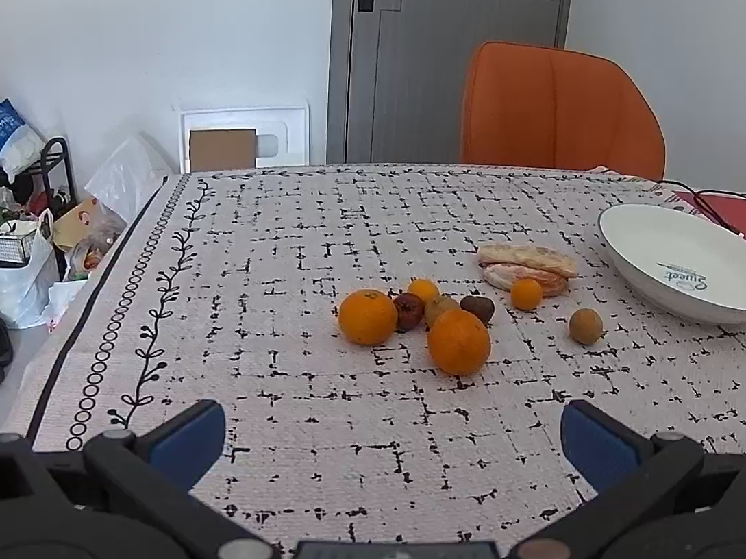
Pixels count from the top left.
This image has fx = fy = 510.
If the white bowl seen at (680, 260) were pushed a little toward the left edge of the frame, would it get farther from the centre? no
Where should a highlight box go to cover the white bowl seen at (680, 260), left or right? right
